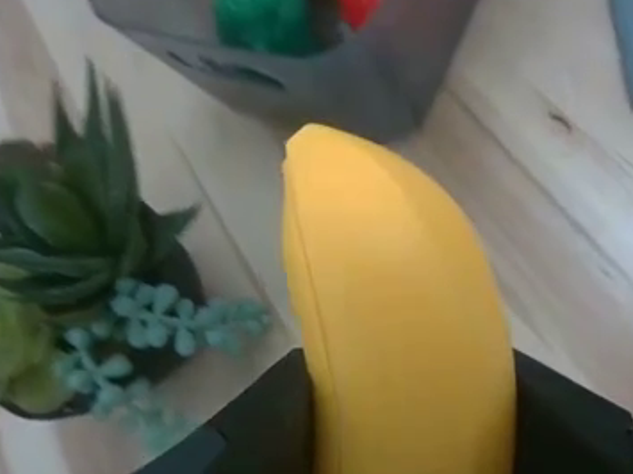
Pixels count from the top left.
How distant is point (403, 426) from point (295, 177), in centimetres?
4.1 cm

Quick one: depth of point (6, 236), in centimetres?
19.6 cm

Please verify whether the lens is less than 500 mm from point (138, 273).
Yes

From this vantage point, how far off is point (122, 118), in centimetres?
20.7 cm

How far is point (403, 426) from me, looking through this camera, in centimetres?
7.9 cm

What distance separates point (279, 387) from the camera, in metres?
0.085 m

